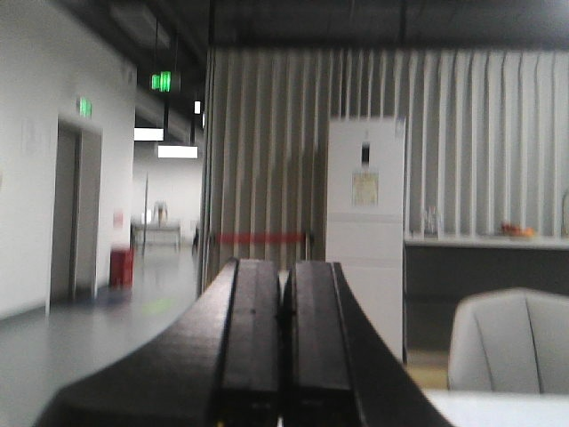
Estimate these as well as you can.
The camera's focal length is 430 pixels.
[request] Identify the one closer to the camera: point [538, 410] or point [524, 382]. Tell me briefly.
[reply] Point [538, 410] is closer.
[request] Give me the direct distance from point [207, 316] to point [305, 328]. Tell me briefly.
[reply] That's roughly 2 cm.
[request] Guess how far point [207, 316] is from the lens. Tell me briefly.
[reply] Looks like 9 cm.
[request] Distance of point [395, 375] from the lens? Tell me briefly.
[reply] Approximately 7 cm.
